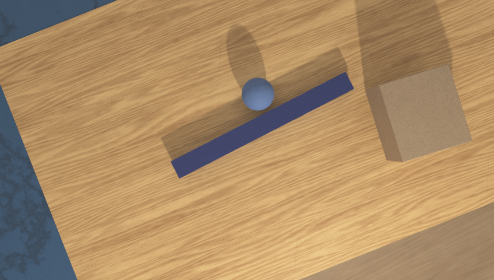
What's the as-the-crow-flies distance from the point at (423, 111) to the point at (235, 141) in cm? 23.7 cm
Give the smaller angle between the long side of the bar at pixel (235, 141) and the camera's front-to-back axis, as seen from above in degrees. 64 deg
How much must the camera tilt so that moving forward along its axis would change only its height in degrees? 0 deg
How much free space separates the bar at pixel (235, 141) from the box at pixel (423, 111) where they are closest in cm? 2.0 cm
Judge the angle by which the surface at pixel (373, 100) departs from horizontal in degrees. 90 deg
